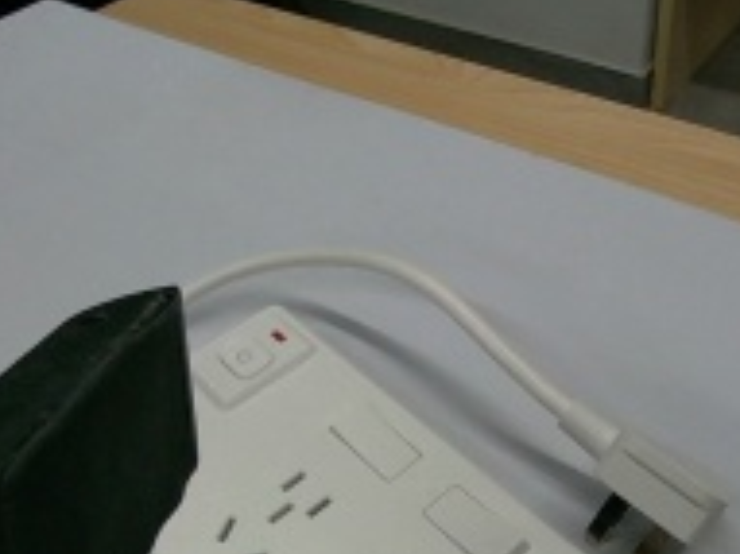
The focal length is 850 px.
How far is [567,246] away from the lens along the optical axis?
35.8 cm

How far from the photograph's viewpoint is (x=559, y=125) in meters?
0.464

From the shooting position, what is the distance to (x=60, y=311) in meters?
0.366

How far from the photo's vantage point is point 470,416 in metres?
0.296

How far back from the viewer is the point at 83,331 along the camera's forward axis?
8.4cm

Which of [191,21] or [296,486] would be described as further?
[191,21]

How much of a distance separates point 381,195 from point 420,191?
1.8 cm

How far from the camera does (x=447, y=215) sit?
1.258ft

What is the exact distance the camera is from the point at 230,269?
13.46 inches

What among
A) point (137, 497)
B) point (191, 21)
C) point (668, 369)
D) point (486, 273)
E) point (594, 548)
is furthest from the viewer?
point (191, 21)

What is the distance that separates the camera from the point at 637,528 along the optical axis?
0.803 ft

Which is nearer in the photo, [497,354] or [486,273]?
[497,354]

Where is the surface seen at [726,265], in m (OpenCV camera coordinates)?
(0.148, -0.005, 0.335)

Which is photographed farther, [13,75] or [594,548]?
[13,75]

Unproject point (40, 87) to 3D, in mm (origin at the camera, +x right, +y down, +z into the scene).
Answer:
(-194, -114, 526)

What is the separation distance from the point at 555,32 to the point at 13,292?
1.383 metres

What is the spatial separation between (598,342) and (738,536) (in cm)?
9.0

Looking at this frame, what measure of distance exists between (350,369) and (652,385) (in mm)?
108

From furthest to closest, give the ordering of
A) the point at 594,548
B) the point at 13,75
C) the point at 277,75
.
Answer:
the point at 13,75, the point at 277,75, the point at 594,548

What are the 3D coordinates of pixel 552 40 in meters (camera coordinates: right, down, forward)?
(0.353, -0.456, 1.591)

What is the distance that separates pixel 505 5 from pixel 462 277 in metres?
1.381

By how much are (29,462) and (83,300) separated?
318 millimetres

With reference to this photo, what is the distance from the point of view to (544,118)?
47.3cm
